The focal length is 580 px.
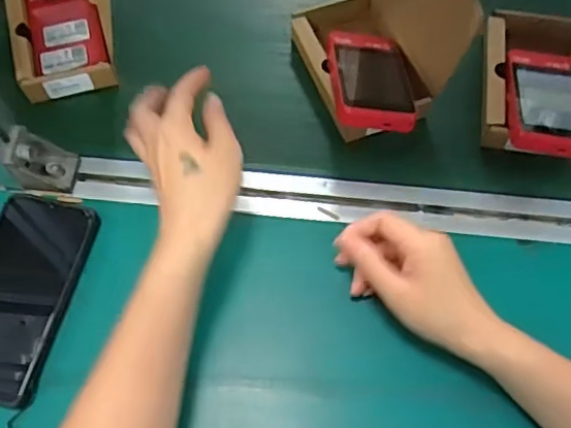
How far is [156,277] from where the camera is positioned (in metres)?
0.36

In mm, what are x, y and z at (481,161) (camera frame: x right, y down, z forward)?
(170, -42, 514)

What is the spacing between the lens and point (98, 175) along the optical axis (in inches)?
20.35

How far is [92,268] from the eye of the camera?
0.46 m

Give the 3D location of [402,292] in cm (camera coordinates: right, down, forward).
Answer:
(8.1, 5.7, 40.1)

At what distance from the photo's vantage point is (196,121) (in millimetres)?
431

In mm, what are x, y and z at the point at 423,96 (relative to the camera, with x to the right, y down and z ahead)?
(119, -97, 520)

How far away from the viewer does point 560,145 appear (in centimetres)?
47.8

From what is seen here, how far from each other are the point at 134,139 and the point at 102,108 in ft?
0.46

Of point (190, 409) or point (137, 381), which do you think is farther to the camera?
point (190, 409)

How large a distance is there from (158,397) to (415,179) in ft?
0.95

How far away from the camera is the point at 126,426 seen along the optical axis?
325 mm

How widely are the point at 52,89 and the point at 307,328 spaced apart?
0.32 metres

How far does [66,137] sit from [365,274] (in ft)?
1.03

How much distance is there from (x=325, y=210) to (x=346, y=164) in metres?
0.06

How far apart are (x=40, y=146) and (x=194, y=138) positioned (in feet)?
0.56

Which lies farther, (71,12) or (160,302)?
(71,12)

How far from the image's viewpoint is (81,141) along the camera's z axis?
1.841 ft

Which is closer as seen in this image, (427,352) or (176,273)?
(176,273)

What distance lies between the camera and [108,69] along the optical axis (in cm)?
54.7

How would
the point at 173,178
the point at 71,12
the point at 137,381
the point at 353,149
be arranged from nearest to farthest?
the point at 137,381, the point at 173,178, the point at 353,149, the point at 71,12

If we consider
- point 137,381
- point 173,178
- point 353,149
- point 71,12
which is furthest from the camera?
point 71,12

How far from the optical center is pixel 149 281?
0.36 m
